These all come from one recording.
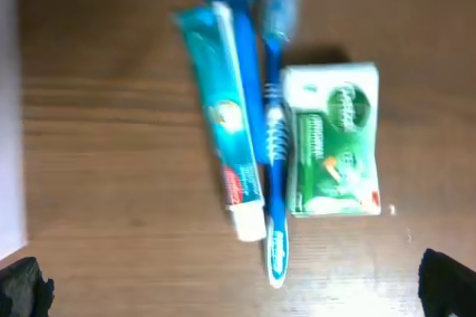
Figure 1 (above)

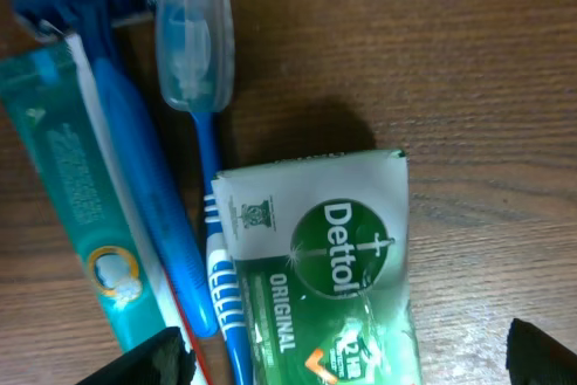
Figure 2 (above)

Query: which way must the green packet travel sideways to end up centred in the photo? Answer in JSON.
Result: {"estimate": "right"}
